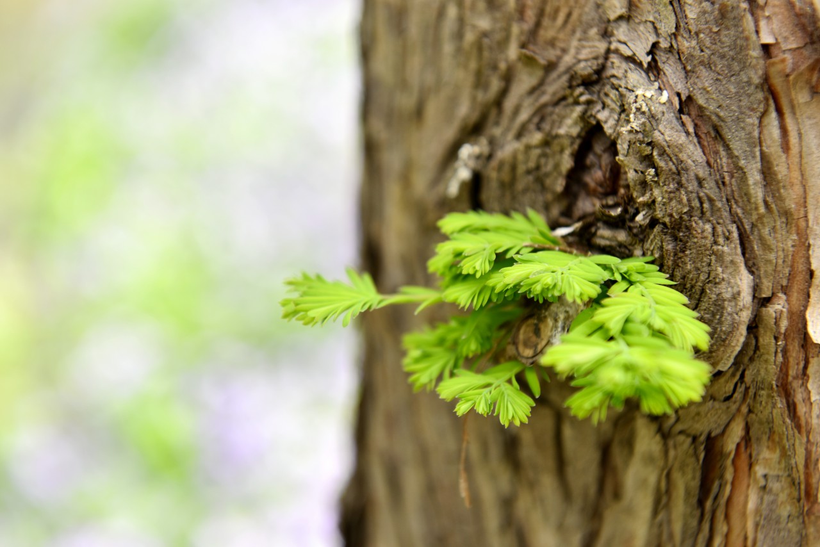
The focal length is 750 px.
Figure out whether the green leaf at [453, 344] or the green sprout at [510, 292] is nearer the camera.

the green sprout

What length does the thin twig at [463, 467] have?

approximately 2.8cm

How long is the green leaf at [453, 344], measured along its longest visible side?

approximately 3.9cm

